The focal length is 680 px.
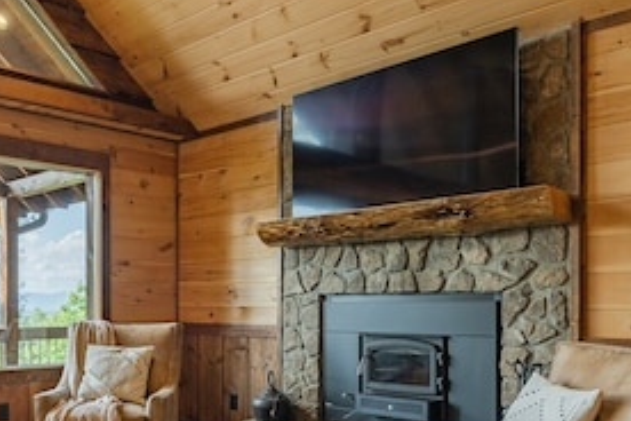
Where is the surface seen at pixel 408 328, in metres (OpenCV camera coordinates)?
(0.51, 0.69, 4.04)

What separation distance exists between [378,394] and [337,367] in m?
0.34

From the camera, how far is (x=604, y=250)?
11.6 ft

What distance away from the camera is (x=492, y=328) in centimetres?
374

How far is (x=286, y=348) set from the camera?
457 centimetres

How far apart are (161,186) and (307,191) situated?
4.68 ft

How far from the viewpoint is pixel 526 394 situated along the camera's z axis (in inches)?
99.8

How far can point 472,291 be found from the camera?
12.6ft

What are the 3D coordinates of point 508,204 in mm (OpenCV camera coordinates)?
(873, -1, 3498)

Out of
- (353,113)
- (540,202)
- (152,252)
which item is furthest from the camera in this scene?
(152,252)

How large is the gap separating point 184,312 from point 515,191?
9.14 feet

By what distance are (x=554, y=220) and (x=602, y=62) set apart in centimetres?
76

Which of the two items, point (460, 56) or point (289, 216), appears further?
point (289, 216)

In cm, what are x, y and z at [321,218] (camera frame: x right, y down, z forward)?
(1, 6, 419)

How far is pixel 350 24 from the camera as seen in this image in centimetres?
412

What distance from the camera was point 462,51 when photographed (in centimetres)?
389

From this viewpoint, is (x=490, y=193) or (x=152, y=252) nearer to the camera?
(x=490, y=193)

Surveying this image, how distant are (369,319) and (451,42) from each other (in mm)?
1599

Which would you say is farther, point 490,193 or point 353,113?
point 353,113

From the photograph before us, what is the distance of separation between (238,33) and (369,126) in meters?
1.03

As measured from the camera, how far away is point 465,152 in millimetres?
3799

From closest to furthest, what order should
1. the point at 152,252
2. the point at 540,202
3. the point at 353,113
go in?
the point at 540,202 → the point at 353,113 → the point at 152,252

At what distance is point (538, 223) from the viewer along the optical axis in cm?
358
